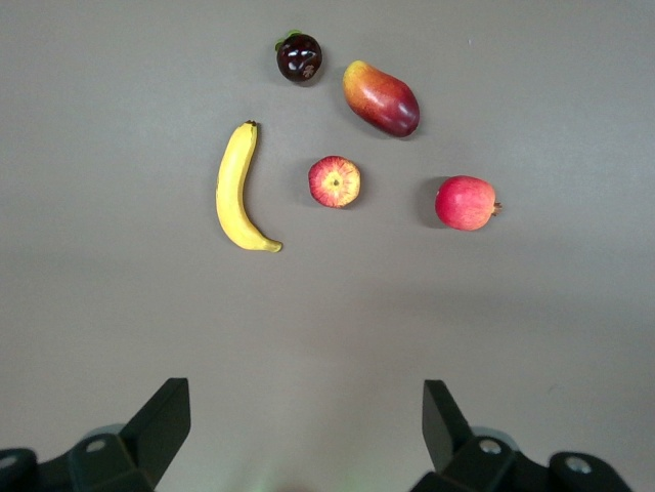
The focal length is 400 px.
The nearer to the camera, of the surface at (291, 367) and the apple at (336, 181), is the apple at (336, 181).
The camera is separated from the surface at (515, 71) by 0.55m.
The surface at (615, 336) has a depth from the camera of 0.61m.
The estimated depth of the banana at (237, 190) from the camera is 0.57m.
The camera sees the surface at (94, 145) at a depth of 0.60m.
